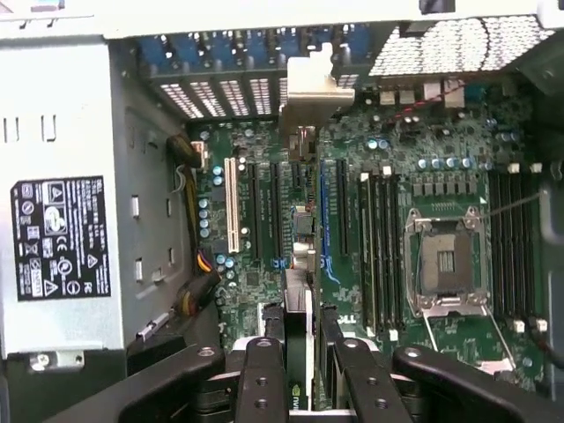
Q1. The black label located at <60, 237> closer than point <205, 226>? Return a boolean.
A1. true

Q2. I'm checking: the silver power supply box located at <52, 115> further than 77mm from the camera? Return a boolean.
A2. true

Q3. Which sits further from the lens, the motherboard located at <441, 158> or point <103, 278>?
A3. the motherboard located at <441, 158>

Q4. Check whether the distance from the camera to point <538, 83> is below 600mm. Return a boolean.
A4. true

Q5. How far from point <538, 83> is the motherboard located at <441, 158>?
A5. 90mm

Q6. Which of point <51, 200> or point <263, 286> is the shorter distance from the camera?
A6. point <51, 200>

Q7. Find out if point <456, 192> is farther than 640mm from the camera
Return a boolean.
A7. false

